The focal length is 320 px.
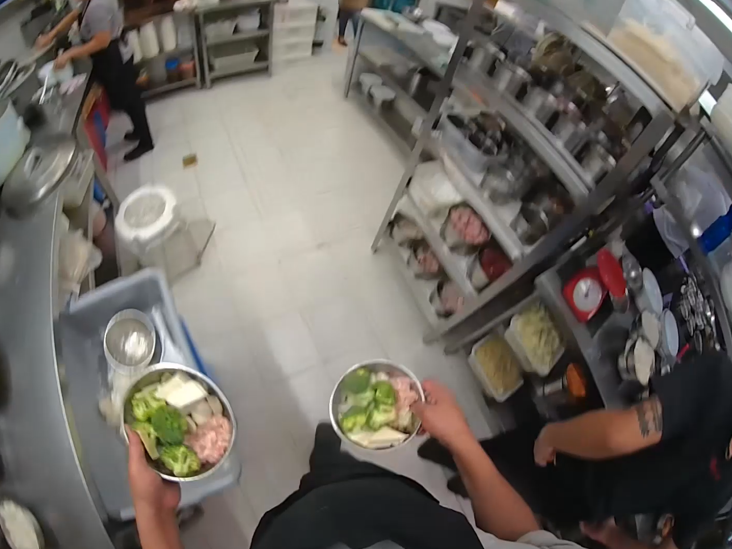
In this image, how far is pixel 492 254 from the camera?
1.164 meters

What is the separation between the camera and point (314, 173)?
2.010m

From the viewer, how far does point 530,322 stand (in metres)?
1.086

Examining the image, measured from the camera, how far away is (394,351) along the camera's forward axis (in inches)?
60.86

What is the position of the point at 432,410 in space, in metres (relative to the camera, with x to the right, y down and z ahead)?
(0.114, 0.224, 0.488)

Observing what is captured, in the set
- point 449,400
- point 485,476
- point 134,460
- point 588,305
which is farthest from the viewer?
point 588,305

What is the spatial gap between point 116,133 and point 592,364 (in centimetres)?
295.0

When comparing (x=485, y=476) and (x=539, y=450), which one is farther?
(x=539, y=450)

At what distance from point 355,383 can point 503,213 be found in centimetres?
73.9

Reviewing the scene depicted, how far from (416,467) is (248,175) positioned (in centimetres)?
184.3

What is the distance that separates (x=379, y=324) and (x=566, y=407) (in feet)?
3.221

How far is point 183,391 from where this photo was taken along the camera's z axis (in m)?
0.353

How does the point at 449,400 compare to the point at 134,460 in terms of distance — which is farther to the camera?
the point at 449,400

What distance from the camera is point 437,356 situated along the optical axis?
5.234 feet

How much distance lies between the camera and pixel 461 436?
1.478 feet

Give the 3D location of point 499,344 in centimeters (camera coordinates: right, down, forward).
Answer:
(65.9, 34.1, 144.6)

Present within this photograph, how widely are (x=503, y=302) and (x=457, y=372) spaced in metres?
0.853

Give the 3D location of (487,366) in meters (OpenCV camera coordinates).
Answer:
(0.582, 0.430, 1.388)

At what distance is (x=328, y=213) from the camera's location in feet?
6.050

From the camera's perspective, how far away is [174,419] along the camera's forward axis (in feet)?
1.068

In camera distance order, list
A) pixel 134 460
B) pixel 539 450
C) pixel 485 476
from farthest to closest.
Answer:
pixel 539 450 > pixel 485 476 > pixel 134 460

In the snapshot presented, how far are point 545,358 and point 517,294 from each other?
3.935ft

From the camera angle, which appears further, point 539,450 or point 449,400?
point 539,450
